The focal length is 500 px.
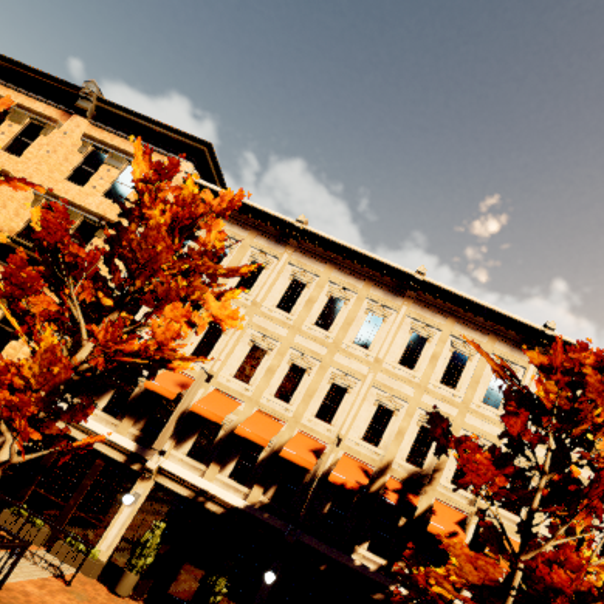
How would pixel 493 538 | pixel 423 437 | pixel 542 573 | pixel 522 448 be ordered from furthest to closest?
1. pixel 423 437
2. pixel 522 448
3. pixel 493 538
4. pixel 542 573

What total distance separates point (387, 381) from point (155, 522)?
8.73 metres

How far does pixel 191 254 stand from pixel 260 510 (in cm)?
836

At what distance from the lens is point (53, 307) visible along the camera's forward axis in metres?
11.3

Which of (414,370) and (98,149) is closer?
(414,370)

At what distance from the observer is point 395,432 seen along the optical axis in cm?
1632

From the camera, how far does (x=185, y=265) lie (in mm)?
11977

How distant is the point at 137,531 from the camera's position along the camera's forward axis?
15.7 meters

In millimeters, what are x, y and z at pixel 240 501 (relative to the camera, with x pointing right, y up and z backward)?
(-1878, -6329, -15602)

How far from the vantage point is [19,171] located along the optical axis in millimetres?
21780

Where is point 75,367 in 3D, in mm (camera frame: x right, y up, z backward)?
(-5016, -1524, -11709)

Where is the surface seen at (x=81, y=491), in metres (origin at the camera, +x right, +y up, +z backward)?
(-6.97, -6.13, -16.39)

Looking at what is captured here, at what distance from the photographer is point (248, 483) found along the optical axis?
16030mm

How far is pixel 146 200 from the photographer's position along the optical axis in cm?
1267

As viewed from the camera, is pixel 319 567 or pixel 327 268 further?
pixel 327 268

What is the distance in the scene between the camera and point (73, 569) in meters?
14.7

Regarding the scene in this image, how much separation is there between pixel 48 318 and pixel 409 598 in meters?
9.89

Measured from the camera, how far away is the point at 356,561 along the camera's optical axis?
47.5ft

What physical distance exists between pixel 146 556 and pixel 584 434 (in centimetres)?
1249

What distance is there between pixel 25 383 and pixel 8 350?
847cm

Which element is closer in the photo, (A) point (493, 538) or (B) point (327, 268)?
(A) point (493, 538)

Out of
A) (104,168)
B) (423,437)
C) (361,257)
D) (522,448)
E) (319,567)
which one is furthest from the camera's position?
(104,168)

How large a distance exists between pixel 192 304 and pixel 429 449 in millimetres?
9030
